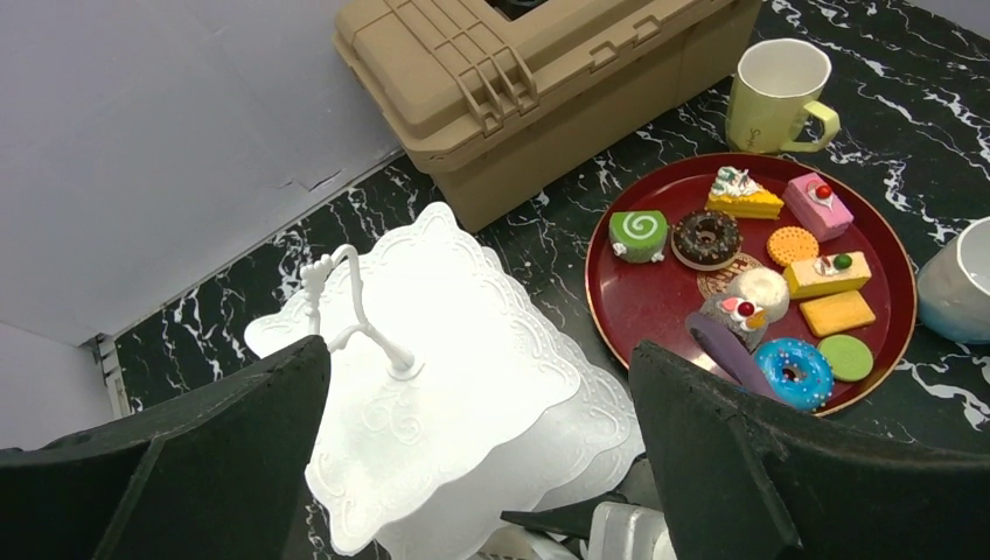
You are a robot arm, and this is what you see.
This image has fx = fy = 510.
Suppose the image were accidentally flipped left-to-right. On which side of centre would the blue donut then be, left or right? Left
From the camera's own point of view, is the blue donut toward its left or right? Right
